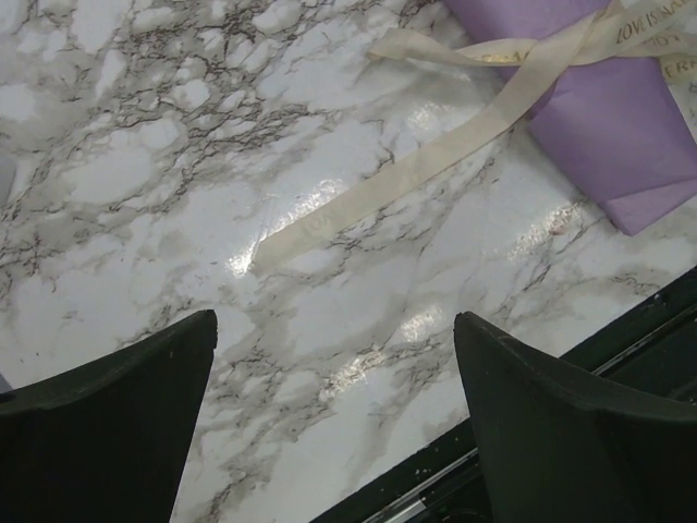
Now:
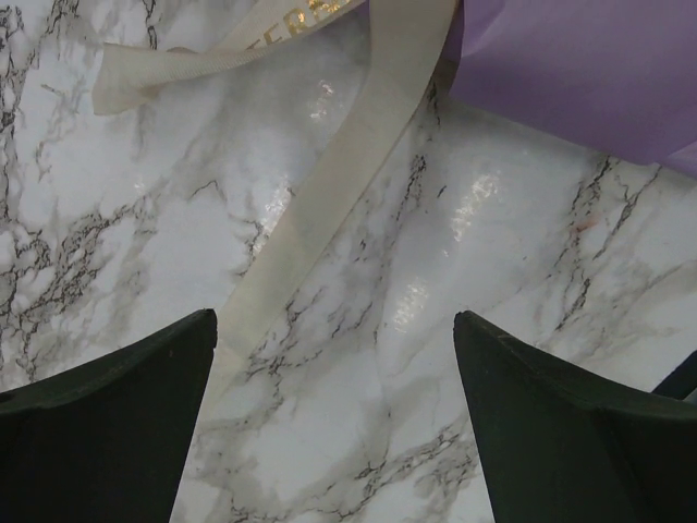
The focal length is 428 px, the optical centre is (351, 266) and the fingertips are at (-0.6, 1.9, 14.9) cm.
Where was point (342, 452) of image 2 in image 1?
[359, 328]
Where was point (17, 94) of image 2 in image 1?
[306, 29]
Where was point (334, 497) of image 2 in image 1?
[334, 364]
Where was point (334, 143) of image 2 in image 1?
[454, 131]
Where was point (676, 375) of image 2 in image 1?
[580, 349]
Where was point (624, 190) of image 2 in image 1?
[582, 221]
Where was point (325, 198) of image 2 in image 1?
[435, 156]
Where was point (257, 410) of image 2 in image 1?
[321, 272]
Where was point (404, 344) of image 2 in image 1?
[436, 263]
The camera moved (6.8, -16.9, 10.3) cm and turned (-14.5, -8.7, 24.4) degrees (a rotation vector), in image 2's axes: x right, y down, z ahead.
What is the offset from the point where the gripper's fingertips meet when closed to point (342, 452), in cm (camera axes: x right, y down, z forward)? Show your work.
Match in image 1: (359, 328)
Lens distortion: small
With the camera's turn undone = (359, 328) rotated by (14.5, 8.7, -24.4) degrees = (425, 199)
Disparity in y = 199 - 452 = -253 px
Pixels from centre = 199 - 266 = -67 px
Depth = (focal length · move down - pixels from centre · move ahead) / disparity = (428 · (-16.9) - (-67) · 10.3) / (-253) = (-7233.2 - (-690.1)) / (-253) = -6543.1 / (-253) = 25.9 cm
Right of the camera = (x - centre x) · depth / focal length = (342 - 351) · 25.9 / 428 = -0.5 cm
Down from the camera = (y - centre y) · depth / focal length = (452 - 266) · 25.9 / 428 = 11.3 cm
From the fingertips = (right, down, depth) - fingertips = (-0.5, 11.3, 25.9) - (-0.6, 1.9, 14.9) = (0.1, 9.4, 11.0) cm
If I closed now, would that point be between the fingertips? no
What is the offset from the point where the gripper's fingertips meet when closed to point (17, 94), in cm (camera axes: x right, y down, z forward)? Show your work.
Match in image 1: (306, 29)
Lens distortion: small
With the camera's turn undone = (306, 29) rotated by (14.5, 8.7, -24.4) degrees = (233, -92)
Disparity in x = 233 - 17 = 216 px
Pixels from centre = 233 - 351 = -118 px
Depth = (focal length · move right - pixels from centre · move ahead) / disparity = (428 · 6.8 - (-118) · 10.3) / 216 = (2910.4 - (-1215.4)) / 216 = 4125.8 / 216 = 19.1 cm
Right of the camera ≈ -15.1 cm
Down from the camera ≈ -7.8 cm
From the fingertips = (right, down, depth) - fingertips = (-15.1, -7.8, 19.1) - (-0.6, 1.9, 14.9) = (-14.5, -9.7, 4.2) cm
If I closed now, would that point be between the fingertips? no
